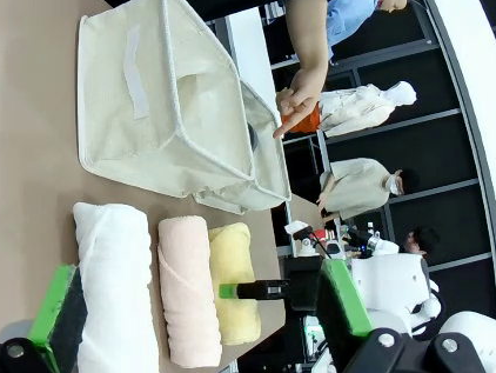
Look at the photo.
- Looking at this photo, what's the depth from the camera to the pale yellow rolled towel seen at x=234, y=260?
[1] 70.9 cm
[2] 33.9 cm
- 1
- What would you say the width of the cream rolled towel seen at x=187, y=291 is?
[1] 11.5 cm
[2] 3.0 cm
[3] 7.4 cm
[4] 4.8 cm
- 3
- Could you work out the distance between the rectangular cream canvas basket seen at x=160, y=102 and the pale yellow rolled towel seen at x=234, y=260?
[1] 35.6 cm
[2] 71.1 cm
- 1
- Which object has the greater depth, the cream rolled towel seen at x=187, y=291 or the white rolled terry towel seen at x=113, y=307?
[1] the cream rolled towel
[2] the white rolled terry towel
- 1
